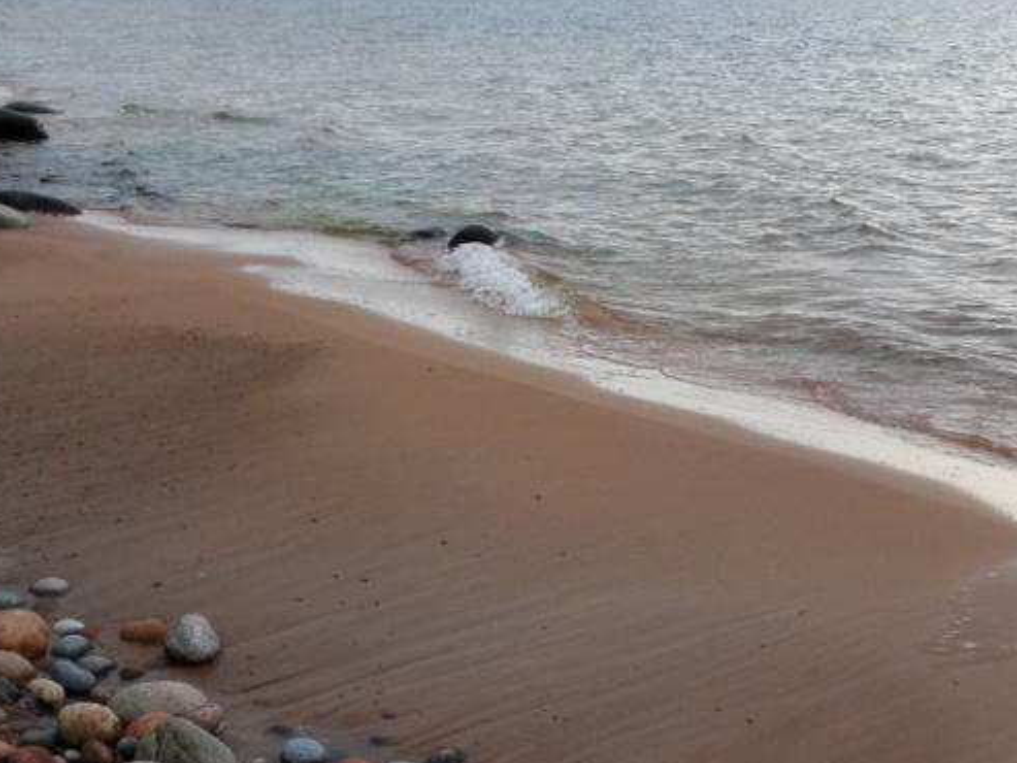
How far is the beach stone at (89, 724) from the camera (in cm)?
441.8
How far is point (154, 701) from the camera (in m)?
4.58
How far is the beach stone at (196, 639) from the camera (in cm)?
501.2
